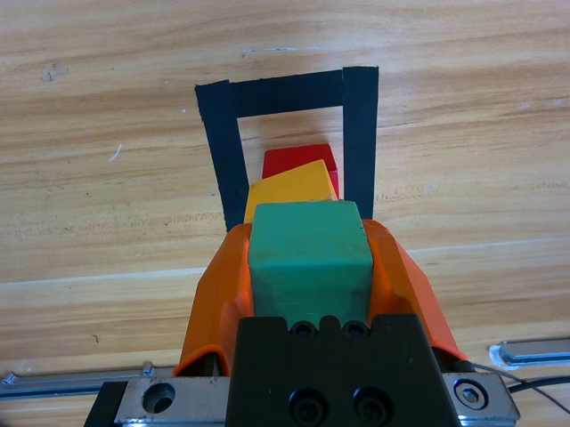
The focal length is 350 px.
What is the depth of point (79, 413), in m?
0.369
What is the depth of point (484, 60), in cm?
18.9
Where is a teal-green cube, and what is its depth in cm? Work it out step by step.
Location: (309, 249)
Opposite edges: (249, 266), (372, 261)
Apparent size = √((372 − 249)² + (266 − 261)²) = 123 px
True size ≈ 3.8 cm
Depth = focal length × true size / apparent size = 350 × 3.8 / 123 = 10.8 cm
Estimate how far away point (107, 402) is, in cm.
7.3
